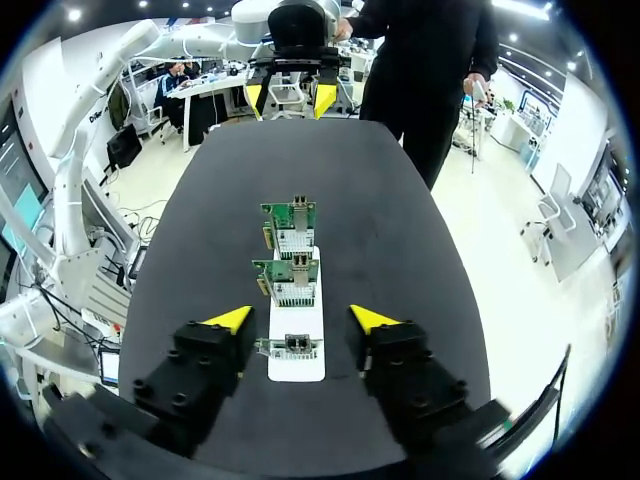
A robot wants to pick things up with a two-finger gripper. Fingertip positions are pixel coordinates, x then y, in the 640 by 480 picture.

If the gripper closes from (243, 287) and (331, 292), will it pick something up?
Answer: No

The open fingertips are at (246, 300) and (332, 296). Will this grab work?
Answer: No

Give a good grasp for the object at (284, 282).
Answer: [[246, 271], [330, 274]]

